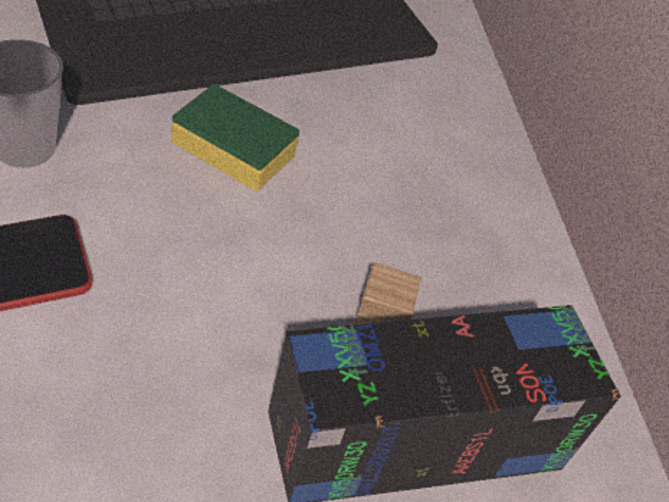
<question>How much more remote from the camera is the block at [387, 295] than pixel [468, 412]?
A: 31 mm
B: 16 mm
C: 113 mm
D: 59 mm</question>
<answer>C</answer>
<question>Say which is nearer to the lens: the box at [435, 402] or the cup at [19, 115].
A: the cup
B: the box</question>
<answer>B</answer>
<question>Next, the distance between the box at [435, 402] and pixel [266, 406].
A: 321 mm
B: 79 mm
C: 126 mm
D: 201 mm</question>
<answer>C</answer>
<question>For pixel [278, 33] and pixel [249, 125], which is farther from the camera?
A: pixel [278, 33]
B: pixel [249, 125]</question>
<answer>A</answer>
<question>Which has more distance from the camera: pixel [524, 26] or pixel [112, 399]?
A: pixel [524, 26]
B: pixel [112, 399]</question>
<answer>A</answer>
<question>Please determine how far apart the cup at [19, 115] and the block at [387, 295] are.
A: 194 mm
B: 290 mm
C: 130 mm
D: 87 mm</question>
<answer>B</answer>
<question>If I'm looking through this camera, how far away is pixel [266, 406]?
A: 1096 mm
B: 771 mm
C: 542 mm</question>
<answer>C</answer>
